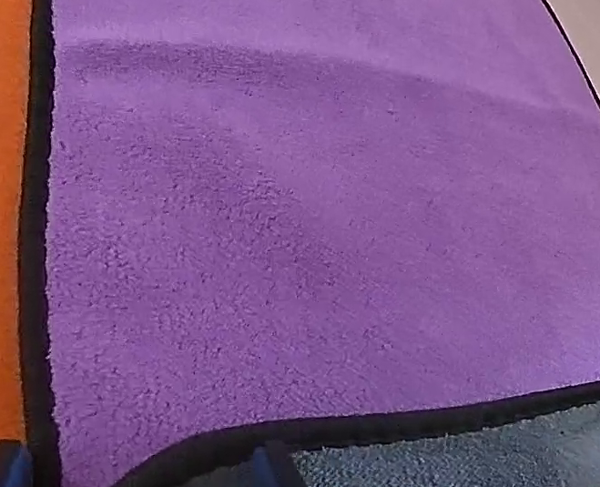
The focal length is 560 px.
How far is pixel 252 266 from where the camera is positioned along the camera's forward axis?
0.154 meters

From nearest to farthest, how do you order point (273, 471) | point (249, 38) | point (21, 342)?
point (273, 471)
point (21, 342)
point (249, 38)

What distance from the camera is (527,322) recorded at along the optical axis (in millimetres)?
191

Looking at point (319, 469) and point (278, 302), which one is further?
point (278, 302)

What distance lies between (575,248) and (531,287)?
0.137 ft

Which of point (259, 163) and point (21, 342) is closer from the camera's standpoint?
point (21, 342)

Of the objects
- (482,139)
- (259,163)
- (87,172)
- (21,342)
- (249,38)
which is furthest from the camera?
(482,139)

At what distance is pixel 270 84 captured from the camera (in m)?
0.184

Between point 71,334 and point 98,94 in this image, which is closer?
point 71,334

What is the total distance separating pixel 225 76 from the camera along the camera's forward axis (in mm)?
178

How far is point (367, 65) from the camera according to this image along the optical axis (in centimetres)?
20.9

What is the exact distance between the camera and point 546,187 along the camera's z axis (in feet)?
0.750

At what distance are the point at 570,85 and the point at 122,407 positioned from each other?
284 millimetres

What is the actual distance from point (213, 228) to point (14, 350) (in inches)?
2.47

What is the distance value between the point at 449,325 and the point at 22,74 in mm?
156

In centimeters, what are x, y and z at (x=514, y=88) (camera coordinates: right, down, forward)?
(10.7, -7.4, 24.9)

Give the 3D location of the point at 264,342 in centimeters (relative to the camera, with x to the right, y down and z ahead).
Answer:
(-0.9, 2.6, 14.6)

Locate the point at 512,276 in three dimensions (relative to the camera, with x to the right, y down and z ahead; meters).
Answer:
(0.079, 0.010, 0.197)

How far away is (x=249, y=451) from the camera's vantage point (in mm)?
120

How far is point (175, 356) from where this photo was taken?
13.5 cm

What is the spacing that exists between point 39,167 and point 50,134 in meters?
0.012

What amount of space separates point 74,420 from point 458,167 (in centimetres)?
16.0

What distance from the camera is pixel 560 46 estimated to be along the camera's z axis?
297 millimetres
